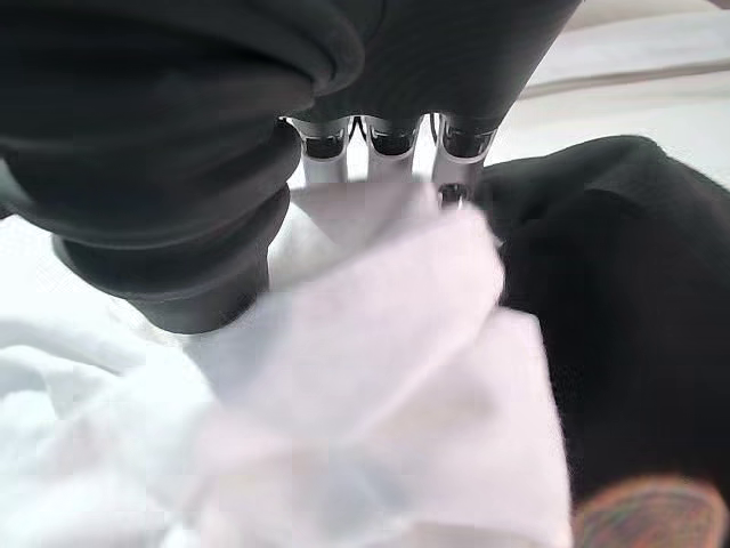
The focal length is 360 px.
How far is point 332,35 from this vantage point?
0.057 meters

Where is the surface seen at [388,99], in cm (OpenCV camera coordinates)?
(1.1, -5.0, 9.5)

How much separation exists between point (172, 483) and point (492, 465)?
0.307ft

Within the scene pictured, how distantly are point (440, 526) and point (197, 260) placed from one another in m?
0.093

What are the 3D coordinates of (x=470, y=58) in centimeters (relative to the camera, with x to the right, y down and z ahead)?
(2.7, -5.1, 8.0)

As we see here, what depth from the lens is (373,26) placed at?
6.7 centimetres

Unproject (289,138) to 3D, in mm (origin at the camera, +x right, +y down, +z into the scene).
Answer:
(-11, -29, 69)

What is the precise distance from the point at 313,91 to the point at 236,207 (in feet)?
0.086

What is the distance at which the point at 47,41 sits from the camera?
3.8 cm

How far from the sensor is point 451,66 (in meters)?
0.083

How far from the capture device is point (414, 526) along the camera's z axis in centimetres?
9.9

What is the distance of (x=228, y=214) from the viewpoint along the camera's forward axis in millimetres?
62

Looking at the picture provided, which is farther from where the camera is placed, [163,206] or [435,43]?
[435,43]

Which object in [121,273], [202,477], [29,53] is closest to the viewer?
[29,53]

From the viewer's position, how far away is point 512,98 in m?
0.102

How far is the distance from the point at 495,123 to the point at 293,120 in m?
0.061

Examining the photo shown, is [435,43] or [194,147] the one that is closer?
[194,147]

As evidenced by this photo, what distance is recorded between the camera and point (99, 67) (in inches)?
1.62

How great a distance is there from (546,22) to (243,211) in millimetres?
73

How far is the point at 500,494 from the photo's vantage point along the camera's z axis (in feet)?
0.322

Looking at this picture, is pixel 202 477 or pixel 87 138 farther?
pixel 202 477

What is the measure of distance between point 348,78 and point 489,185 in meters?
0.121

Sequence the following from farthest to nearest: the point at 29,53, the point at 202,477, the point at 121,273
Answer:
the point at 202,477
the point at 121,273
the point at 29,53
